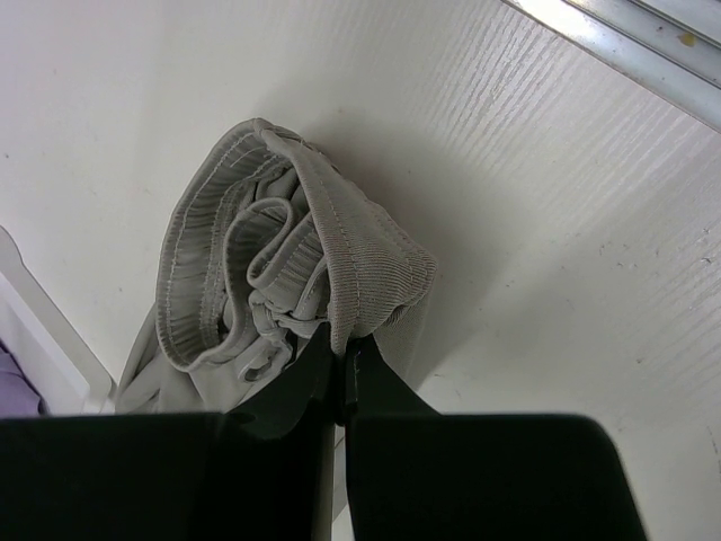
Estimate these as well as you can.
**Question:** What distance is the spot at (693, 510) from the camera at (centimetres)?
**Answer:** Somewhere near 17.3 centimetres.

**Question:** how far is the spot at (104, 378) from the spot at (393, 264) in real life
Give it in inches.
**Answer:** Around 14.1 inches, point to point.

